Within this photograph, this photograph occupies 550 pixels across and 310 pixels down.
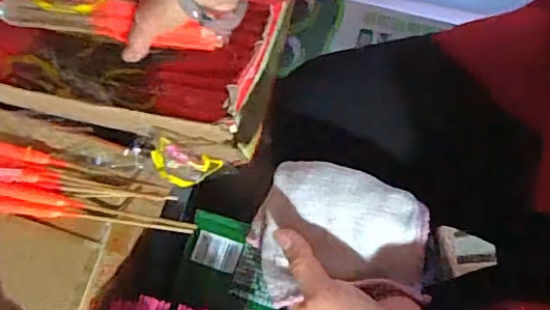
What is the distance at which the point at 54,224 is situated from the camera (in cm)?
54.6

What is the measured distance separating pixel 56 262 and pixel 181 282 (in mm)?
138

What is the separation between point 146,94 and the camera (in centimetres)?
65.5

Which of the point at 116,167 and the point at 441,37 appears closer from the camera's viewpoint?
the point at 441,37

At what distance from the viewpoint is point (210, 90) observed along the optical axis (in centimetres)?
63.9

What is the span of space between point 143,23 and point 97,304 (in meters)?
0.258

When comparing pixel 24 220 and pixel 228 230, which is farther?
pixel 228 230

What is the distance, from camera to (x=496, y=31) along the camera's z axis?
0.459m

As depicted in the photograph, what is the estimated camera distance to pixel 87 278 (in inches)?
21.19

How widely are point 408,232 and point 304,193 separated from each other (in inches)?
3.15

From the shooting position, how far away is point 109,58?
67.8 cm

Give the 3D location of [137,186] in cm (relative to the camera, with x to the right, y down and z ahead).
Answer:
(-12.5, 2.8, 53.8)

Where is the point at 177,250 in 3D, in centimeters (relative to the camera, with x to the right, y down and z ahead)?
(-10.5, 10.3, 63.9)

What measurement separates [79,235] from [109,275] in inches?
1.87

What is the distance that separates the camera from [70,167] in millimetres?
545

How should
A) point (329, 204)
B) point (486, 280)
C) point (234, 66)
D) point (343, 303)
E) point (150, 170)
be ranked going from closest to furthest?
point (343, 303), point (329, 204), point (486, 280), point (150, 170), point (234, 66)

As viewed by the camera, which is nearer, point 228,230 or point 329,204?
point 329,204

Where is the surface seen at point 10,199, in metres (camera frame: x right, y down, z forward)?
(-0.237, 0.040, 0.539)

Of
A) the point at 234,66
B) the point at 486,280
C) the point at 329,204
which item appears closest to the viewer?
the point at 329,204

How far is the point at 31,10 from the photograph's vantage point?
1.907 feet

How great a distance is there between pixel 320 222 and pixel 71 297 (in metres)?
0.251

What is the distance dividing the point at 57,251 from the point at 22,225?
0.139 ft

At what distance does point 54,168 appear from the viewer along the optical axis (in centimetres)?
54.5
